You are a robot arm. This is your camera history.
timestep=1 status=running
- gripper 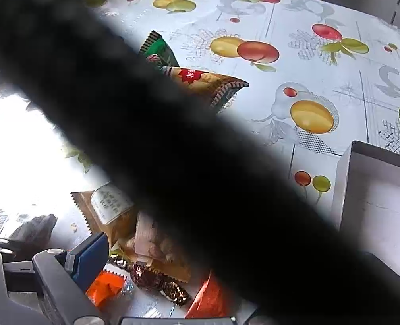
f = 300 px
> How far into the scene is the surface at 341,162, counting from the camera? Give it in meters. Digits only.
0.269
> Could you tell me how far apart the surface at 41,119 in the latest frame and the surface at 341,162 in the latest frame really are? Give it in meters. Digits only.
0.346
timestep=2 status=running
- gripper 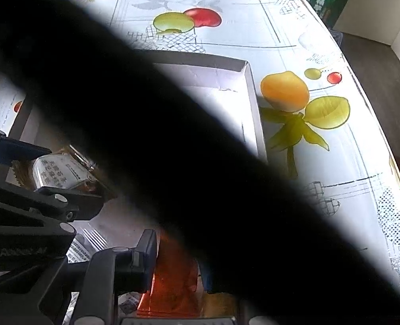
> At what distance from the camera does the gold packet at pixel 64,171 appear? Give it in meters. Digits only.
0.171
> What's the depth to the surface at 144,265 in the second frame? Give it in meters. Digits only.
0.102
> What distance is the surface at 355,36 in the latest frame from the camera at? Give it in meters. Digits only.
1.833
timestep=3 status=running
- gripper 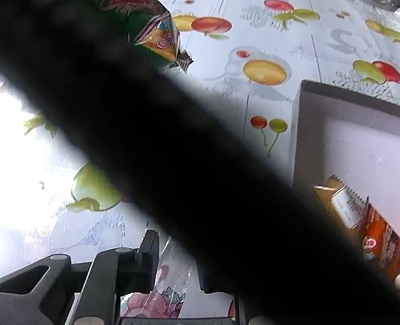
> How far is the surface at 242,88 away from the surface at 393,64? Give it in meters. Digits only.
0.278
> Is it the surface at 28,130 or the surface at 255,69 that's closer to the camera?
surface at 28,130
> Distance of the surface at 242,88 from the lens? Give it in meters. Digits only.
0.327
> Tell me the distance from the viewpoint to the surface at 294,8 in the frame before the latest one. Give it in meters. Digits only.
0.373
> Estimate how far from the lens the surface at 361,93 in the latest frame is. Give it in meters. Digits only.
0.271
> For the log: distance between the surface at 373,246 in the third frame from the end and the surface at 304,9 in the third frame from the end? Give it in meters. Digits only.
0.459
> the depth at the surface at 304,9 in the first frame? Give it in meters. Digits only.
0.496
